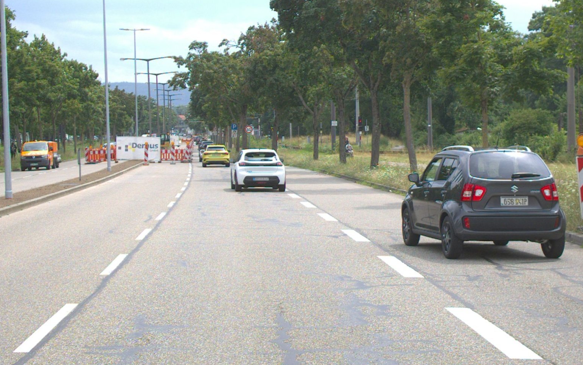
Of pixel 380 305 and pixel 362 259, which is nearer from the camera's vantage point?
pixel 380 305

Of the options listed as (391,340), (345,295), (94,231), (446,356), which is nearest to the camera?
(446,356)

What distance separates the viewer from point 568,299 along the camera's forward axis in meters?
13.7

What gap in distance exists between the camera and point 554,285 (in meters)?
15.1

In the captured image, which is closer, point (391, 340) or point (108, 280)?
point (391, 340)

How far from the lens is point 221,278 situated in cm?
1533

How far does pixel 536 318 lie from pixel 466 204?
207 inches

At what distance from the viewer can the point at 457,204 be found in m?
17.6

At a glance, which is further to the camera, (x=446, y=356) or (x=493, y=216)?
(x=493, y=216)

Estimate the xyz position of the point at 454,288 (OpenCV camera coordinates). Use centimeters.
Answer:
(184, 118, 1470)

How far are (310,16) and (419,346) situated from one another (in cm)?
4973

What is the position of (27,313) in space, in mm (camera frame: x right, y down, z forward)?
(-2465, 1213, 12141)

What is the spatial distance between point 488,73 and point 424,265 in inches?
725

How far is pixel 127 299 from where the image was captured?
1342 centimetres

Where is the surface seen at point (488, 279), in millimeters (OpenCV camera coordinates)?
(2373, 1153, 15683)

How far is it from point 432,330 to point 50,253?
8943mm

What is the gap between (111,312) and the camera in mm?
12239

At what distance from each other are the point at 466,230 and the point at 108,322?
7.67m

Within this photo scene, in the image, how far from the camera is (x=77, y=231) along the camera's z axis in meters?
23.4

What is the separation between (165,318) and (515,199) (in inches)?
271

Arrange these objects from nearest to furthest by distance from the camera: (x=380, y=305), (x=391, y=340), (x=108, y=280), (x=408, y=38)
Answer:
(x=391, y=340)
(x=380, y=305)
(x=108, y=280)
(x=408, y=38)

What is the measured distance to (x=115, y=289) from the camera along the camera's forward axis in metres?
14.3

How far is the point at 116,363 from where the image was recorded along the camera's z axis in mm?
9411
